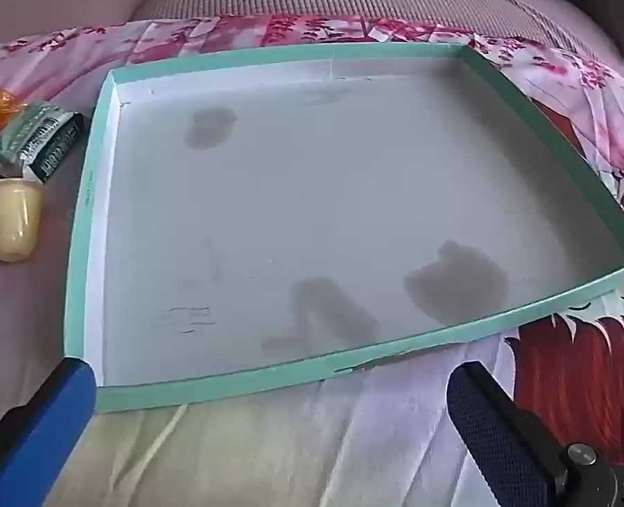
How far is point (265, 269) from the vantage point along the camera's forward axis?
20.1 centimetres

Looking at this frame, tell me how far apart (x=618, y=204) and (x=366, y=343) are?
0.178 metres

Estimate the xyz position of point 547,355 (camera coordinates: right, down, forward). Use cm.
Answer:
(11.7, 5.0, 18.2)

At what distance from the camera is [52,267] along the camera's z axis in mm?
195

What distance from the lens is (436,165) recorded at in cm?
25.6

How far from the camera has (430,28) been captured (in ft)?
1.304

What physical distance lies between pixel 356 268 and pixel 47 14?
1.861 feet

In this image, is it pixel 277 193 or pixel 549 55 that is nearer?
pixel 277 193

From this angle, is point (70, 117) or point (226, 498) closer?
point (226, 498)

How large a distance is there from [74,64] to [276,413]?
35.1 centimetres

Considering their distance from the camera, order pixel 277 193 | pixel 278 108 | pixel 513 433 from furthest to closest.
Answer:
pixel 278 108 → pixel 277 193 → pixel 513 433

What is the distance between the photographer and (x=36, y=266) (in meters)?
0.194

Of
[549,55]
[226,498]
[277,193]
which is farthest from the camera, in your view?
[549,55]

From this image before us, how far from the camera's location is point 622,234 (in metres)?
0.206

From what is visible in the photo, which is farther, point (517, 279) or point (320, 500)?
point (517, 279)

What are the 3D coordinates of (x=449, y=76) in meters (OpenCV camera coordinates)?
(0.120, -0.148, 0.326)

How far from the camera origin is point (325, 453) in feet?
0.501

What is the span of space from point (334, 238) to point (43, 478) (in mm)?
171

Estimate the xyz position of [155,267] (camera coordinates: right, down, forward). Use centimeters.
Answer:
(-7.6, 0.7, 19.8)

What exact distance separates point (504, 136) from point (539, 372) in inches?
6.99

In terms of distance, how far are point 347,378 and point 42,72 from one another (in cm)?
37.6

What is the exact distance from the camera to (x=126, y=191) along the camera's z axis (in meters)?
0.226

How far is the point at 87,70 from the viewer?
0.313 m
